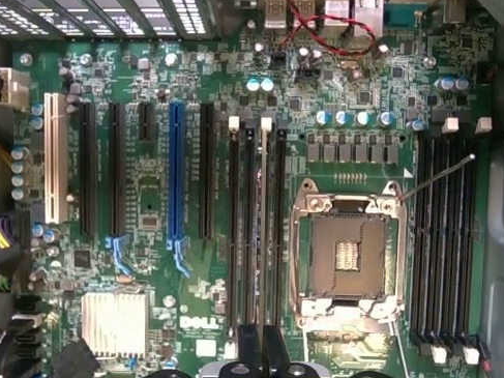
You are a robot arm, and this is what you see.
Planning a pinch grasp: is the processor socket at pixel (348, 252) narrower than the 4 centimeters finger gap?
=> No
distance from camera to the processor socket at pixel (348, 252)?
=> Roughly 28 centimeters from the viewpoint.
